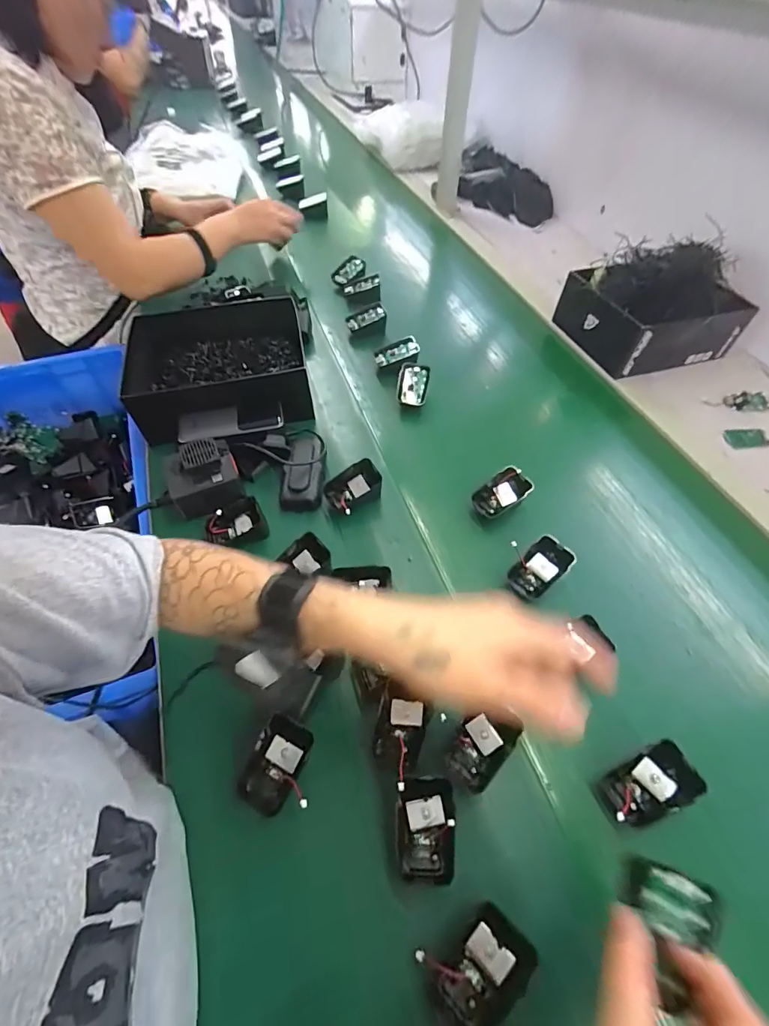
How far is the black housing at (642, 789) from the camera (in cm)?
34.9
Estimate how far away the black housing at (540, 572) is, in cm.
47.4
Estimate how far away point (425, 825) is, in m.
0.33
